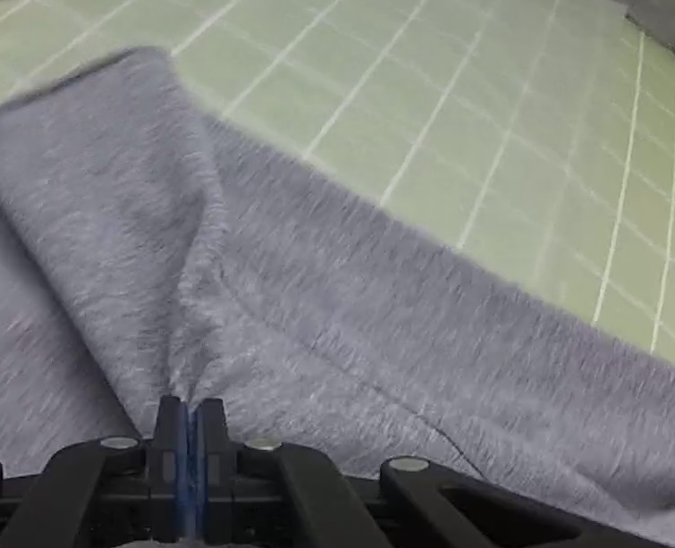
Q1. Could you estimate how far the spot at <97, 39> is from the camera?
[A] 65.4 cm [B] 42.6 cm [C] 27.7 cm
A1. [C]

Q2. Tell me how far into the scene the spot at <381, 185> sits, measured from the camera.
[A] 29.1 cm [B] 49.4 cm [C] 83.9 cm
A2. [A]

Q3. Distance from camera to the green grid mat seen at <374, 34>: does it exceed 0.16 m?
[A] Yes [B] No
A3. [A]

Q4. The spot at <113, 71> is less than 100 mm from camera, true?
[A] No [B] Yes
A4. [A]

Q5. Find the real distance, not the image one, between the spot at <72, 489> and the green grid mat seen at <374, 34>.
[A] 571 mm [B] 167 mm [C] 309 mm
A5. [C]

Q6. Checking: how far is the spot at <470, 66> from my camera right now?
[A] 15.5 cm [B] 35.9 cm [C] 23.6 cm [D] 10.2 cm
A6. [B]

